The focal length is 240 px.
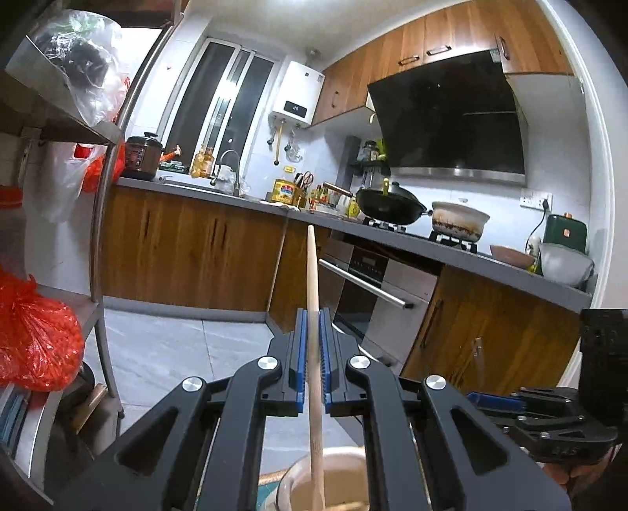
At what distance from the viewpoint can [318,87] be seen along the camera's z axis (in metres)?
1.670

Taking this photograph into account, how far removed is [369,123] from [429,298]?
1328mm

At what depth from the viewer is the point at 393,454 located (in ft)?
0.135

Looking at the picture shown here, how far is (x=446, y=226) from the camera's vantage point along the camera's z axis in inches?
30.53

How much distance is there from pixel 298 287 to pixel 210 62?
2021 millimetres

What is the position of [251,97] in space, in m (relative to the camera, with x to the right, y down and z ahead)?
(-0.523, -1.411, 1.730)

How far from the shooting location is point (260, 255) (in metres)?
1.451

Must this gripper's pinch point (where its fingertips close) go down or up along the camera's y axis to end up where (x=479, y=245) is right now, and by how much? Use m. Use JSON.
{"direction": "up", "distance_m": 0.097}

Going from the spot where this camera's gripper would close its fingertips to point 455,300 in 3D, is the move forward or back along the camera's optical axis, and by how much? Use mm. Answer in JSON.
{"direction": "forward", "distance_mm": 403}

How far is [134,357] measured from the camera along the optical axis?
0.829 m

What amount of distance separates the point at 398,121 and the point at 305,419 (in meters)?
1.567

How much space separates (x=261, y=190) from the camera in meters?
1.856

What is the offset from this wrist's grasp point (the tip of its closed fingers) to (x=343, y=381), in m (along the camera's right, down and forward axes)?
(0.011, 0.007, -0.057)

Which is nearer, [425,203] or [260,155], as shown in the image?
[425,203]

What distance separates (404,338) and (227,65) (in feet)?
7.677

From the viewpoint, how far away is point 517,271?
14.81 inches

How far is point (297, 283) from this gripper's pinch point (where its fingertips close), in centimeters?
113.9

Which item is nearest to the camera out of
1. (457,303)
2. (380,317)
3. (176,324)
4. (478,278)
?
(478,278)

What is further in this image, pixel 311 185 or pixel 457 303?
pixel 311 185

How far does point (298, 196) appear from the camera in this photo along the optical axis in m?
1.799

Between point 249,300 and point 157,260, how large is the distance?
62.5cm

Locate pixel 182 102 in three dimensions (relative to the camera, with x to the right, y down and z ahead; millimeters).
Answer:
(-1050, -1272, 1465)

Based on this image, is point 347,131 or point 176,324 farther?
point 347,131

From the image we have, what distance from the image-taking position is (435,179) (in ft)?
3.920

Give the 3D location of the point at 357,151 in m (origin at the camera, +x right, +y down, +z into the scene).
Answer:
(0.370, -0.842, 1.742)

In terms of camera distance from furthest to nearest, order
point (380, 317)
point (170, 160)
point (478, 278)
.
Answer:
point (170, 160)
point (380, 317)
point (478, 278)

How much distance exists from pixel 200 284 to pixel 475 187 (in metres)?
1.603
